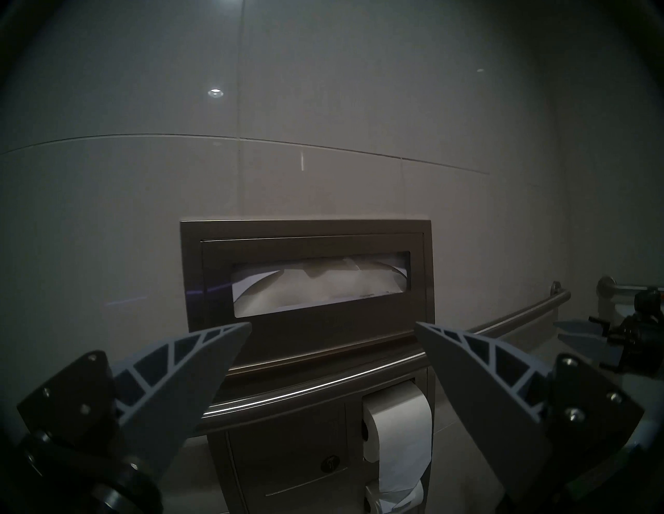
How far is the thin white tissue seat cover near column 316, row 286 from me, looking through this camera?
402mm
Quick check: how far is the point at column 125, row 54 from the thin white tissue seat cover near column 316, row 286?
459mm
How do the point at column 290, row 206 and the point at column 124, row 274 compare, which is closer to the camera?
the point at column 124, row 274
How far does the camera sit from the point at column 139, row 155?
292mm
